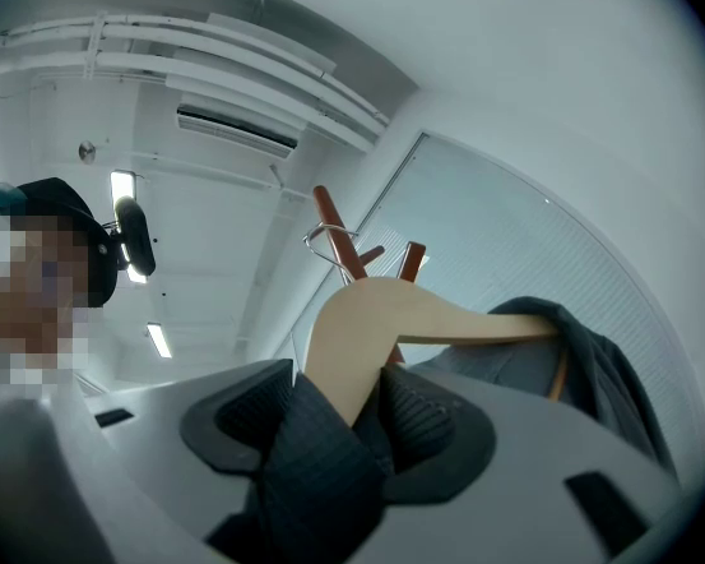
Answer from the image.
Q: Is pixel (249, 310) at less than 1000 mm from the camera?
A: No.
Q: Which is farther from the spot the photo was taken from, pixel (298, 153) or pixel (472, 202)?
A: pixel (298, 153)
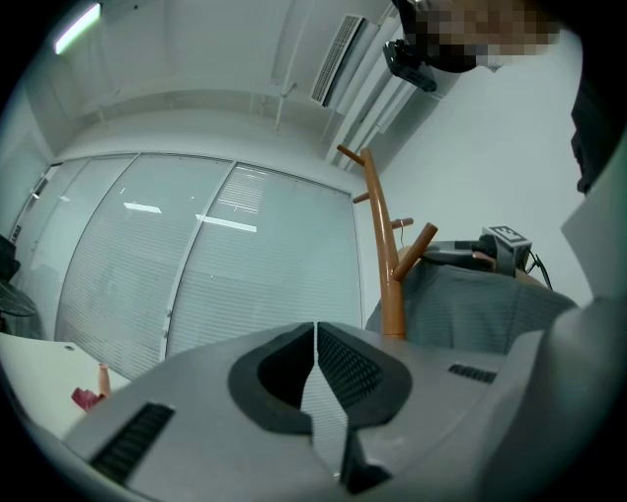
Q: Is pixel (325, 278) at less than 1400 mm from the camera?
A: Yes.
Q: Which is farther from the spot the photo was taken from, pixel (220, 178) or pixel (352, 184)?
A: pixel (352, 184)
